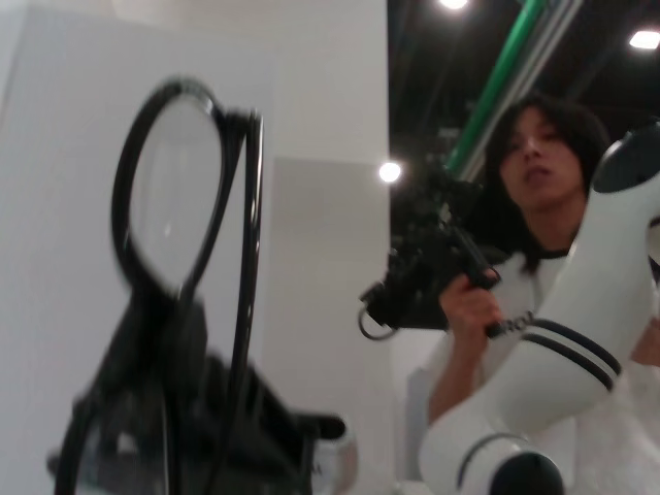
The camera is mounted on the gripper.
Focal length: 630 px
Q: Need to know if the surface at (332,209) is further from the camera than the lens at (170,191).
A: yes
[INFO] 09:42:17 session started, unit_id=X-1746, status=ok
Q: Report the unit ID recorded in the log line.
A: X-1746
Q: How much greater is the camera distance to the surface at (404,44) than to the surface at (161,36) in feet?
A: 9.4 ft
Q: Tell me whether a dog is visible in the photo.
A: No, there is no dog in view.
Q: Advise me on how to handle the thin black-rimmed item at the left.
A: Grip it lightly and move it slowly, since its thin black parts look easy to bend.
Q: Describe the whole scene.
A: A black mechanism and a thin black looped item fill the left foreground in front of pale panels. At the right, a person with dark hair and a white top holds a black handheld device behind a white robot arm with dark bands. A green pipe and bright lights show against a dark ceiling.
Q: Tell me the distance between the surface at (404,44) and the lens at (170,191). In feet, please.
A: 10.7 ft
